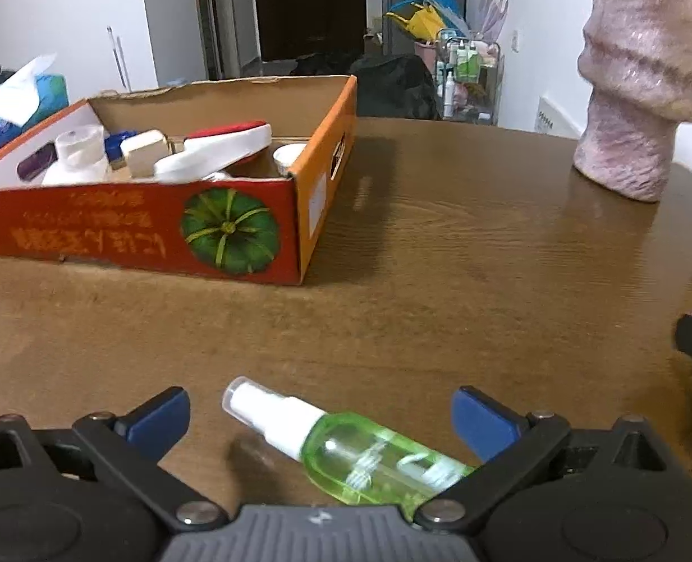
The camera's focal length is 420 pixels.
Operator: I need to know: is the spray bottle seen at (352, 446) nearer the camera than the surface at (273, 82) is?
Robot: yes
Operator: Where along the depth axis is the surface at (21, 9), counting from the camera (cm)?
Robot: 178.8 centimetres
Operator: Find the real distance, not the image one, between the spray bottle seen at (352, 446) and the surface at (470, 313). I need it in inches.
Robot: 4.8 inches
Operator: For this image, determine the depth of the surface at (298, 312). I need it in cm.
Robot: 22.5 centimetres
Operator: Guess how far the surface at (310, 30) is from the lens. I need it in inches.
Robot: 153.0 inches
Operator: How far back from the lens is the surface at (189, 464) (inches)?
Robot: 6.1 inches
